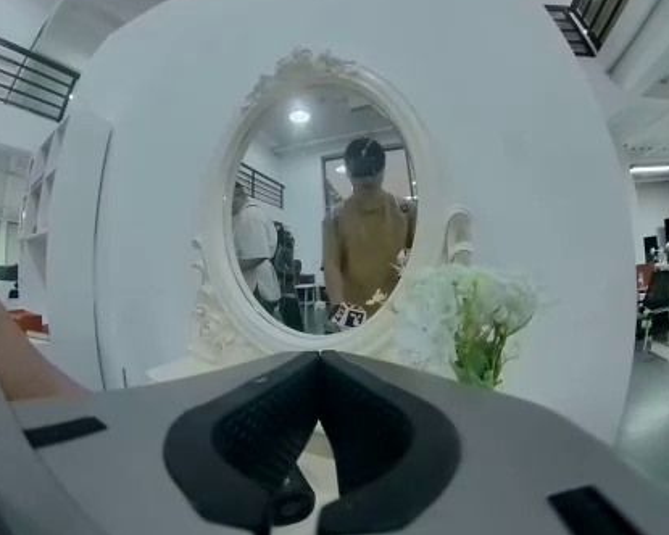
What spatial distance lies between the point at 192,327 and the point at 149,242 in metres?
0.388

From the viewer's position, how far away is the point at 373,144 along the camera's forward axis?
0.450m

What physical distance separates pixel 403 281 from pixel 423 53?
480 mm

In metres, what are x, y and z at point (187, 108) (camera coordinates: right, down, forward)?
(-0.509, -0.535, 0.645)

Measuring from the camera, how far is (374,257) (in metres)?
0.465

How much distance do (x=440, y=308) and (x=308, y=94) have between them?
0.556 meters

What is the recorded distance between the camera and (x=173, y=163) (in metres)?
0.665

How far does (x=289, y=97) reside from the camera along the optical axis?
19.68 inches

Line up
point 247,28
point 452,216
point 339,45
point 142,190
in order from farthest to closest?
point 142,190, point 247,28, point 339,45, point 452,216

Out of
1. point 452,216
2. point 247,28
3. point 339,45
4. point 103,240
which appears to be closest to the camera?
point 452,216

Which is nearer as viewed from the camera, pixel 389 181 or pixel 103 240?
pixel 389 181

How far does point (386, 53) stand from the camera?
0.406 meters

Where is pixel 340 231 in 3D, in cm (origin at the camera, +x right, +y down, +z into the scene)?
(1.3, -7.4, 49.3)

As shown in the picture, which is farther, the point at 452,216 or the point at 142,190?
the point at 142,190

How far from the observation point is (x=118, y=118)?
90.0cm

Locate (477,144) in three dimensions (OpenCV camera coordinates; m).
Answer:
(0.264, -0.215, 0.370)

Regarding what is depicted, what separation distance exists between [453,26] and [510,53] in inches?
5.65

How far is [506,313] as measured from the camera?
15.3 cm

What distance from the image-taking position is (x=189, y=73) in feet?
2.149

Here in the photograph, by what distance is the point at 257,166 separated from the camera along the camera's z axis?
0.562 meters

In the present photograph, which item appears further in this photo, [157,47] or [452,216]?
[157,47]

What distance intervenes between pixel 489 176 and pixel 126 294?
47.65 inches

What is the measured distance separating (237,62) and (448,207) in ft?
2.457
